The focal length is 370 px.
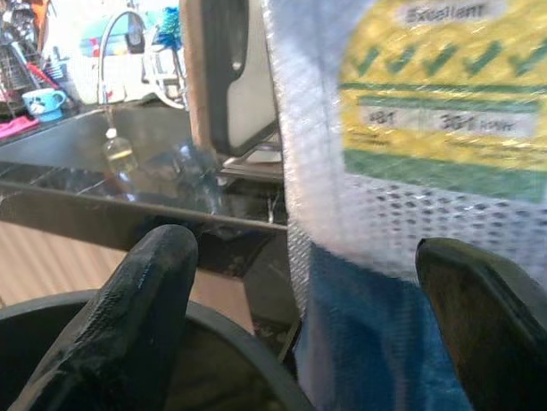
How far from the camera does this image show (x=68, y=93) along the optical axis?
3.630ft

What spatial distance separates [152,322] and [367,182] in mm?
129

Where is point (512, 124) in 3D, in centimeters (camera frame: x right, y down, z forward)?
(8.1, -2.7, 12.0)

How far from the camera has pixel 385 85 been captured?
136mm

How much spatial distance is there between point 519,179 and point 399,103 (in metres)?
0.052

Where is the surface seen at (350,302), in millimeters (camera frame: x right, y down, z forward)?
(54, 69, 254)

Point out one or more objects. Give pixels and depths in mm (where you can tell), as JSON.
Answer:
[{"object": "mug", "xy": [43, 102], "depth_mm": 989}, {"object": "sink tap", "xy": [102, 62]}, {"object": "dark stone counter", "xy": [121, 184]}]

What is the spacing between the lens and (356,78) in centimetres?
14.2

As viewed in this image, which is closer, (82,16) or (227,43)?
(227,43)

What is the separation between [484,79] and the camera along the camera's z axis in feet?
0.385

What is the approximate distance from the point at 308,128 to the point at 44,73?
1.209 meters

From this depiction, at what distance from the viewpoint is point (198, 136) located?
15.12 inches

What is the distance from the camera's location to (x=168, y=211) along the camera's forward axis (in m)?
0.465

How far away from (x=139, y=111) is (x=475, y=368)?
39.25 inches

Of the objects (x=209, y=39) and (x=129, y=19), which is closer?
(x=209, y=39)

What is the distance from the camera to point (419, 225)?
172 mm

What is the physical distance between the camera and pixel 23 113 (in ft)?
3.473

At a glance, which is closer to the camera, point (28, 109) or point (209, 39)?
point (209, 39)
